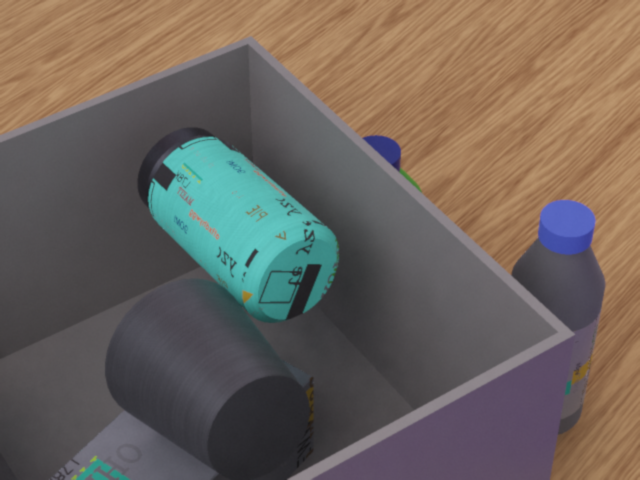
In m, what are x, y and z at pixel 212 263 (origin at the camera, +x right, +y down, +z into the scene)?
(-0.059, 0.013, 0.820)

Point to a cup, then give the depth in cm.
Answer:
[207, 379], 73.7 cm

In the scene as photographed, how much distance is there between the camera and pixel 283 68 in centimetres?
89.6

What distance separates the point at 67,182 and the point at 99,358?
12.4 cm

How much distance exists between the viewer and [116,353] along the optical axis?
77.8cm

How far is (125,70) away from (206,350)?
47.4cm

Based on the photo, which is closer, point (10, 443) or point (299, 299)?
point (299, 299)

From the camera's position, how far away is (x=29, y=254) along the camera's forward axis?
91.2cm

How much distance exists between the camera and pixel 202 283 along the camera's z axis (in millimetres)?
795

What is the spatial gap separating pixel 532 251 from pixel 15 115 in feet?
1.534

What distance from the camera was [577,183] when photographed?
1077mm

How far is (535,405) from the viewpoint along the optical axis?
0.761 metres

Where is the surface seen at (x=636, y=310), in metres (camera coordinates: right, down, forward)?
(0.208, 0.046, 0.986)

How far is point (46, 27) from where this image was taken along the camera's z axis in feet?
3.982

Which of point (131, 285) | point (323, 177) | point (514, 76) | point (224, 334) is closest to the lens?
point (224, 334)

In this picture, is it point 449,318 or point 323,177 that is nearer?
point 449,318

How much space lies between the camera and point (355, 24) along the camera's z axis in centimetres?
121.7

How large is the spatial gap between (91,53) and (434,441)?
1.894 ft
